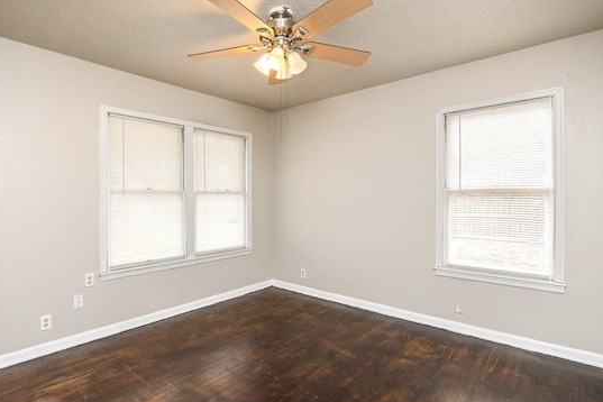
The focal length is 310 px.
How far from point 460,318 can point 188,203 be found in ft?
10.8

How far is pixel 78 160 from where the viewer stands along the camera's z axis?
289 centimetres

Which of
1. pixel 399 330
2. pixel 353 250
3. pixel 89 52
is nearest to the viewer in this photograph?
pixel 89 52

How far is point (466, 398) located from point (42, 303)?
138 inches

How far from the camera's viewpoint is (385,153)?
150 inches

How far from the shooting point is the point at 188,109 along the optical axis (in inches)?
149

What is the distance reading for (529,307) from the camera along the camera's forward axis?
2.96m

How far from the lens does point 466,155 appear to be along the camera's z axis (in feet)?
10.8

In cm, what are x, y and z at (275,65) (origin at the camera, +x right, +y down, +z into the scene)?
(-19, -96, 223)

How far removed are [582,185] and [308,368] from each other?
2.71 metres

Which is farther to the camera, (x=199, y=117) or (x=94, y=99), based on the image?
(x=199, y=117)

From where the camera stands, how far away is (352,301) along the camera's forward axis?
405cm

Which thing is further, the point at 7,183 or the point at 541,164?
the point at 541,164

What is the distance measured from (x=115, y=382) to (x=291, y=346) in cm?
147

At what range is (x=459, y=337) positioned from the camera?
320 cm

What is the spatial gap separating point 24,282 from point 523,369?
4.21 meters

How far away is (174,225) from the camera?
372 centimetres

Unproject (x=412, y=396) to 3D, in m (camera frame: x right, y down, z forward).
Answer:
(0.77, 1.37, 2.24)

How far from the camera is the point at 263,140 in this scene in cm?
480

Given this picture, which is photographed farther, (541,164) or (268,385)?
(541,164)

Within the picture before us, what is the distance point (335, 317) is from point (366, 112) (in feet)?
8.14

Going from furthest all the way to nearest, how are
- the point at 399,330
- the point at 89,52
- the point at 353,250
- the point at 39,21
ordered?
the point at 353,250
the point at 399,330
the point at 89,52
the point at 39,21

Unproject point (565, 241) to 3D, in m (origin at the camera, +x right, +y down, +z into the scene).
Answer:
(2.22, 0.35, 2.82)
